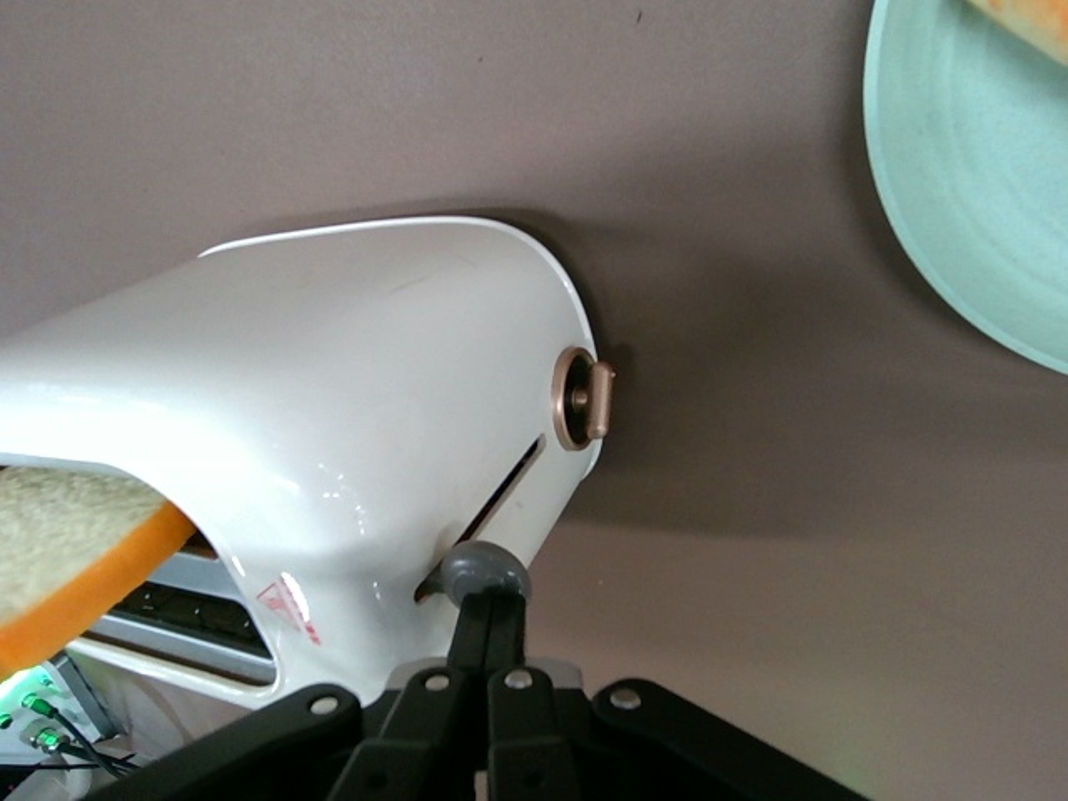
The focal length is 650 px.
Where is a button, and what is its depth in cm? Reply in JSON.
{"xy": [476, 573], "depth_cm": 15.6}
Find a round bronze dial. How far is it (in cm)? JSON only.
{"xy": [584, 401], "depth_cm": 24.6}
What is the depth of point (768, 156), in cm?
21.6
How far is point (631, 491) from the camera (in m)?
0.312
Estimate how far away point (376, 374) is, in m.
0.172
